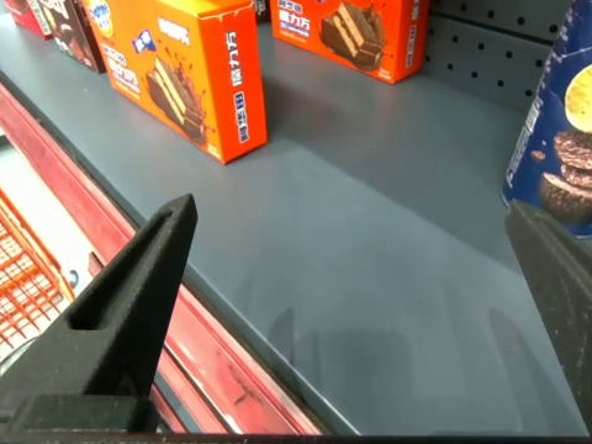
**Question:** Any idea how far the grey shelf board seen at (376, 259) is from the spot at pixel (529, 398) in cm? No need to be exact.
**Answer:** 10 centimeters

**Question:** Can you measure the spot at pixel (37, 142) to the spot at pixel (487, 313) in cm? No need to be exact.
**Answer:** 37 centimeters

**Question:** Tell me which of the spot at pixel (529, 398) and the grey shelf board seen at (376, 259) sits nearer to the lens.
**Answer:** the spot at pixel (529, 398)

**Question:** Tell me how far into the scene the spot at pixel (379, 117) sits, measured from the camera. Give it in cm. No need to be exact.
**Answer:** 33 centimeters

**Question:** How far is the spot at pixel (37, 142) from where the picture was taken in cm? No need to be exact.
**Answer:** 35 centimeters

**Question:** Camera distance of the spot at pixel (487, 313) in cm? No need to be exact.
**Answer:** 20 centimeters

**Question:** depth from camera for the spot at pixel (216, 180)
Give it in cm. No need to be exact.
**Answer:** 28 centimeters

